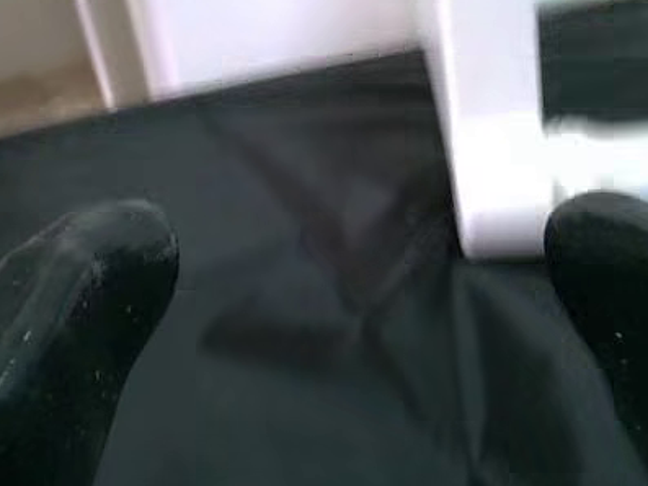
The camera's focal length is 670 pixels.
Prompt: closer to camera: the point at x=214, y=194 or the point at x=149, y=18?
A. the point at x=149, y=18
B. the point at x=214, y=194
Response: B.

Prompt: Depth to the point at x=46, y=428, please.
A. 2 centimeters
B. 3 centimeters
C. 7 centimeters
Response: C.

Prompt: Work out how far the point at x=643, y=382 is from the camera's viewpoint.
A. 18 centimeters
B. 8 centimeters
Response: B.

